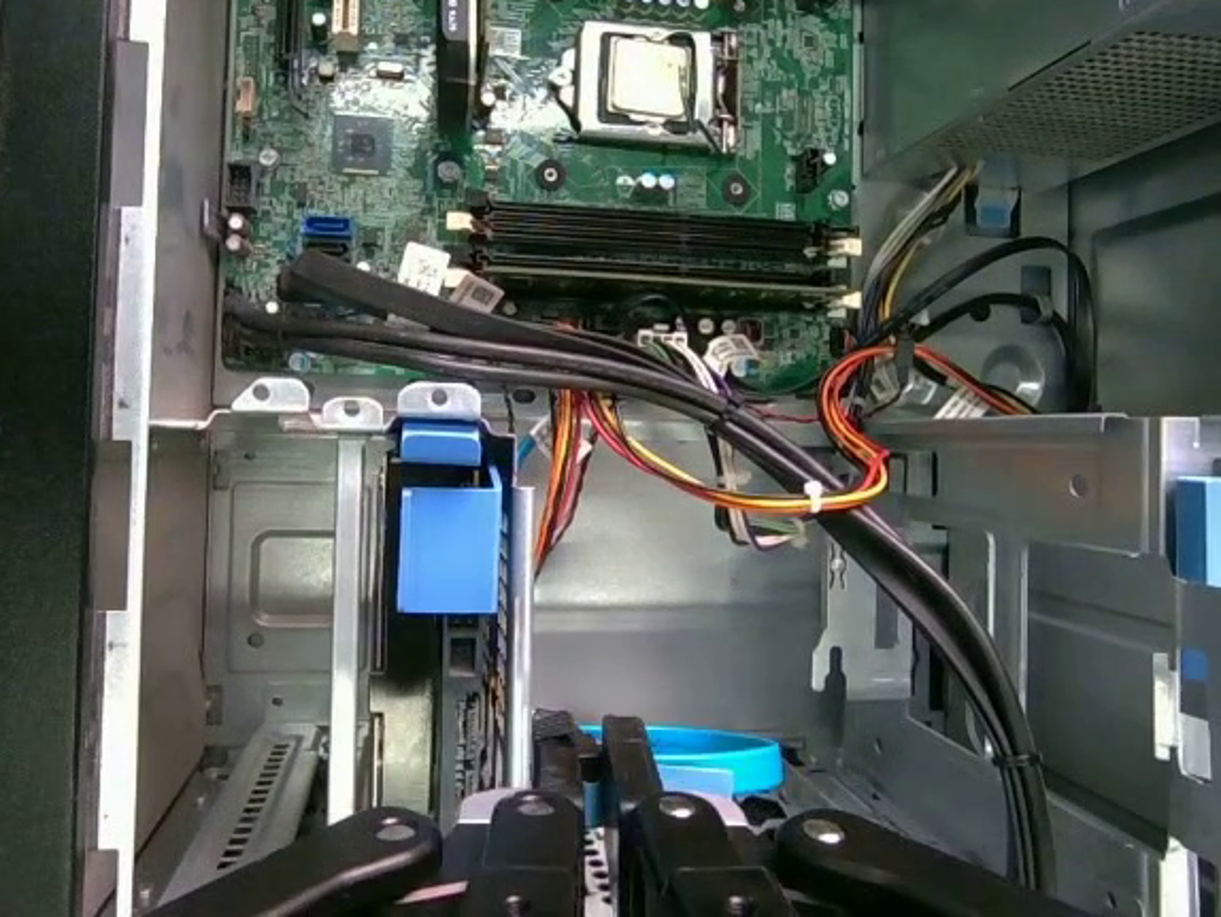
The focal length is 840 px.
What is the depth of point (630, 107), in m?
0.323
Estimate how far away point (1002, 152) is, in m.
0.320
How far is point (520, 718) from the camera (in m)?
0.187
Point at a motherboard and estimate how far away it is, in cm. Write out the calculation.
Location: (532, 107)
Opposite edges: (226, 142), (851, 142)
Span in the image = 851 - 226 = 625 px
True span ~ 24.5 cm
Depth = focal length * true span / span in the image = 840 * 24.5 / 625 = 32.9 cm
